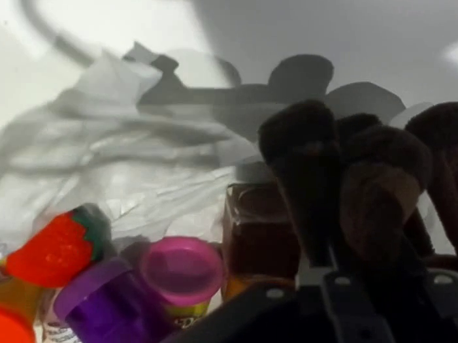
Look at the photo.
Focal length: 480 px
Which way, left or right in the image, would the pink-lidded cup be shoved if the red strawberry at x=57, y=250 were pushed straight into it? right
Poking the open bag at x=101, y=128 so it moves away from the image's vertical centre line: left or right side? right
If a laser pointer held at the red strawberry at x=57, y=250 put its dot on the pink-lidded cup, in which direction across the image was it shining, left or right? right
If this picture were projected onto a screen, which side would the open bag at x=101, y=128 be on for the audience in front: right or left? left
